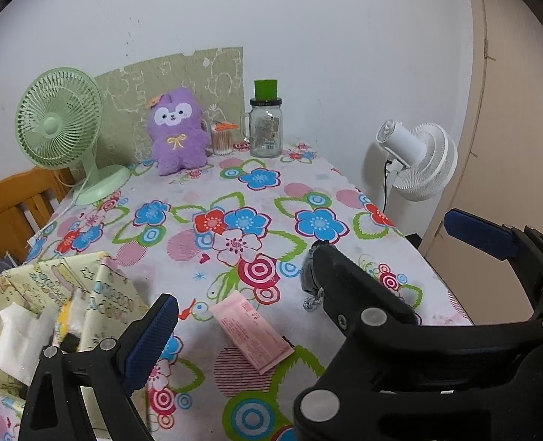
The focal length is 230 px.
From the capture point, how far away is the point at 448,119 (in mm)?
784

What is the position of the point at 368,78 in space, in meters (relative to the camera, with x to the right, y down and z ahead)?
(0.323, -0.477, 0.614)

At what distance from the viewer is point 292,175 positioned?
1.543 ft

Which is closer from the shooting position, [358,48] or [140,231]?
[140,231]

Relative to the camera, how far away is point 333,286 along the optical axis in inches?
2.88

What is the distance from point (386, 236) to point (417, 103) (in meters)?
0.751

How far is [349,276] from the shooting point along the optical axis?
0.228ft

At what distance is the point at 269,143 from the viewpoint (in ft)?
1.696

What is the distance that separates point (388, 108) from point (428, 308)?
74.6 centimetres

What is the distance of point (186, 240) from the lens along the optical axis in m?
0.318

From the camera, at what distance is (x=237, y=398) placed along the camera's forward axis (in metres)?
0.157

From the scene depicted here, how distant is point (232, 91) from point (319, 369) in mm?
632

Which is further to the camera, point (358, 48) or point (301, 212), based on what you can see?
point (358, 48)

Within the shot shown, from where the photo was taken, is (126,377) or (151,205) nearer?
(126,377)

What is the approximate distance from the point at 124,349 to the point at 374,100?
2.854 feet

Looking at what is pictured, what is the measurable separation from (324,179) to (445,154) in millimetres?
429

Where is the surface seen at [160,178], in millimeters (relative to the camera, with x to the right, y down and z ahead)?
(-252, -99, 478)

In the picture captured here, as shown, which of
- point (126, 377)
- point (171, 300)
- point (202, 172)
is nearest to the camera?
point (126, 377)

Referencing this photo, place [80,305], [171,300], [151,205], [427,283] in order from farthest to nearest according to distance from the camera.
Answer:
[151,205] > [427,283] > [80,305] > [171,300]

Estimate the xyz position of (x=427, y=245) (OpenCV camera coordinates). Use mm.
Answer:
(963, 141, 1178)

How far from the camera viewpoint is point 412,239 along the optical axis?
128.5 cm

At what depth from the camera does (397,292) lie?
24.3 cm

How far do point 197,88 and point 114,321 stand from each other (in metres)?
0.577
